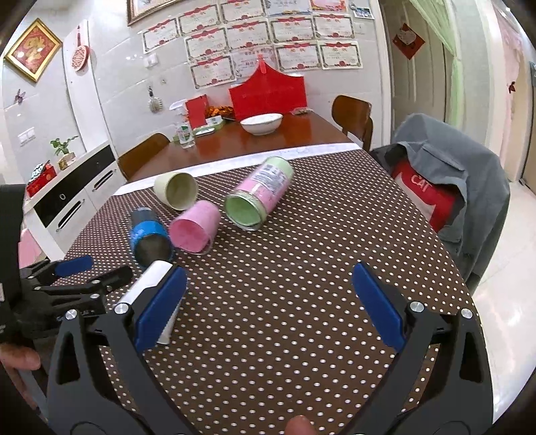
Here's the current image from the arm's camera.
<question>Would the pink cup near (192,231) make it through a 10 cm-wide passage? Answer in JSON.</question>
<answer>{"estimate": true}</answer>
